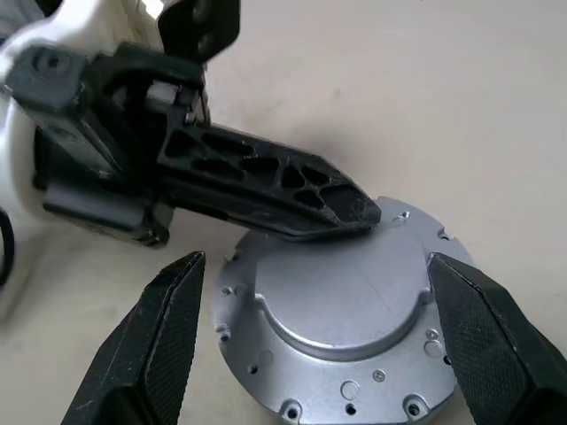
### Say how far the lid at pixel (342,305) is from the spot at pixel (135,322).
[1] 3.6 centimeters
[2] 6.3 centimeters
2

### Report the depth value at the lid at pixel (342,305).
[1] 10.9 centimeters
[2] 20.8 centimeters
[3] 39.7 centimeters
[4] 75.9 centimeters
1

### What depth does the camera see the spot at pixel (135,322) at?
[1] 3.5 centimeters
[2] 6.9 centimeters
2

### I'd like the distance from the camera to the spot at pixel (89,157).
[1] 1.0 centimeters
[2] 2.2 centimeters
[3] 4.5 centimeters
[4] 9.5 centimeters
4

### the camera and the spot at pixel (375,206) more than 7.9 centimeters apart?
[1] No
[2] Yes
2

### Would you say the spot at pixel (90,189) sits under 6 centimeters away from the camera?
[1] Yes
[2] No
2

